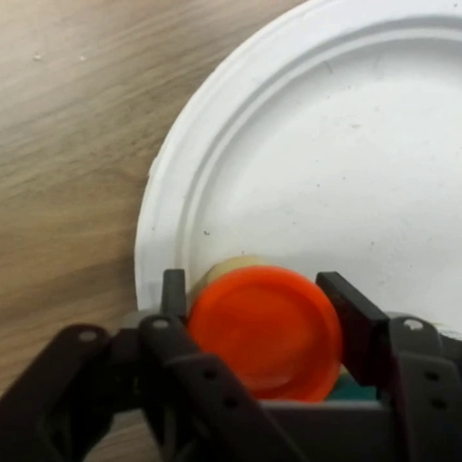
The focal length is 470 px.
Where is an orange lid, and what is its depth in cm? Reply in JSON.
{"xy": [264, 321], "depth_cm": 15.7}
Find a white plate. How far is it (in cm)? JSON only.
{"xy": [366, 158], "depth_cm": 19.7}
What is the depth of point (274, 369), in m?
0.157
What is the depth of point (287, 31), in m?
0.169
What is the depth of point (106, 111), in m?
0.191
